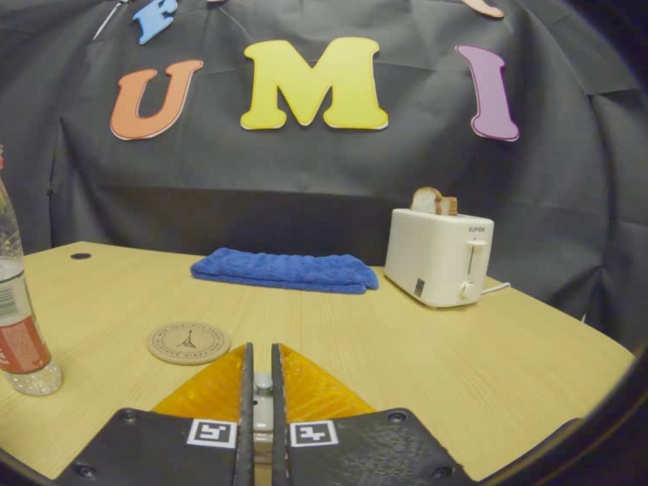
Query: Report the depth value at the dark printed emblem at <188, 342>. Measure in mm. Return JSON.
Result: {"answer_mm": 261}
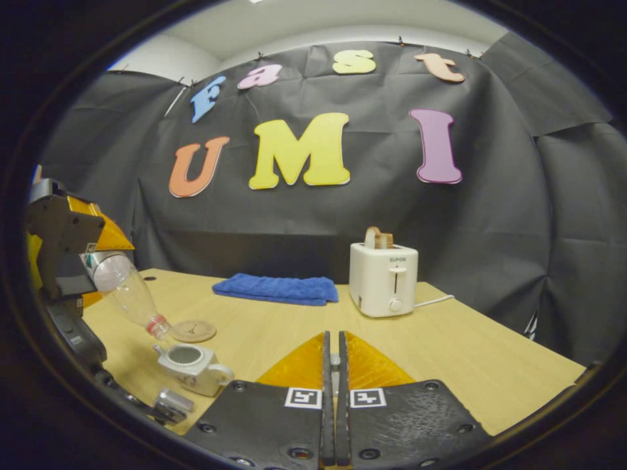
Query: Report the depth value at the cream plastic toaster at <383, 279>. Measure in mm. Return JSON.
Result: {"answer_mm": 416}
